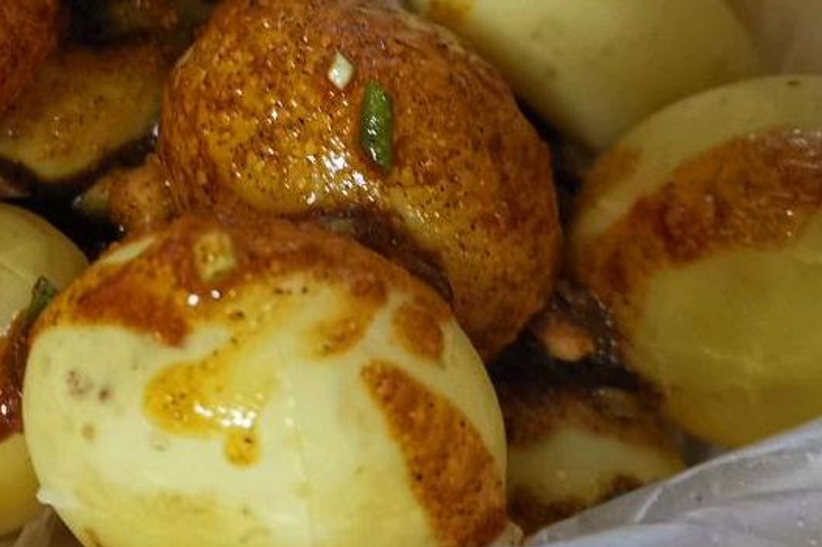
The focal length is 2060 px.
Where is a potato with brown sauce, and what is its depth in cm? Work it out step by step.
Position in the image: (259, 410)
Edges: (24, 379), (499, 446)
Apparent size = √((499 - 24)² + (446 - 379)²) = 480 px
Physical size ≈ 5.8 cm
Depth = focal length · physical size / apparent size = 2060 · 5.8 / 480 = 24.9 cm
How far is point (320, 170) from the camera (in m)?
0.275
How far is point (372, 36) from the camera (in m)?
0.285
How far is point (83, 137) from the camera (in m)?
0.315
